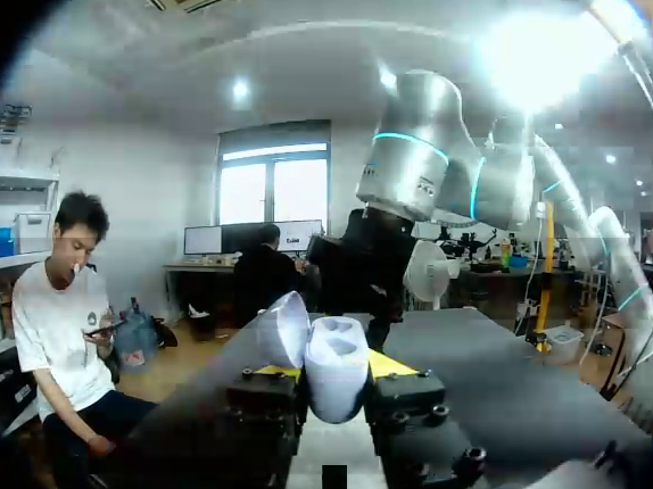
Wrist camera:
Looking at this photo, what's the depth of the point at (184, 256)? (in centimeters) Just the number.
264.6
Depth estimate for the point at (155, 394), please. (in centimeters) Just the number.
104.2
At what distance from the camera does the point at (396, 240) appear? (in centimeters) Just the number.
25.1
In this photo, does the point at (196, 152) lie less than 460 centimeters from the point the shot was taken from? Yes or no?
Yes
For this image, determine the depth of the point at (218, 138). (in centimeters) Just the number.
308.8
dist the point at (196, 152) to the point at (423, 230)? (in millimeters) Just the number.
3171
